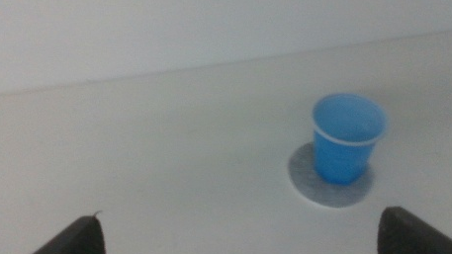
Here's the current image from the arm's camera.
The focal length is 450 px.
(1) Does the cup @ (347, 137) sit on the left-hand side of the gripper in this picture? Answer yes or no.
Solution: no
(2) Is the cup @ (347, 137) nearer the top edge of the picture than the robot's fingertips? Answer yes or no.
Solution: yes
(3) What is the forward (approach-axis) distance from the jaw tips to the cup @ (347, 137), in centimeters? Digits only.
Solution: 30.3
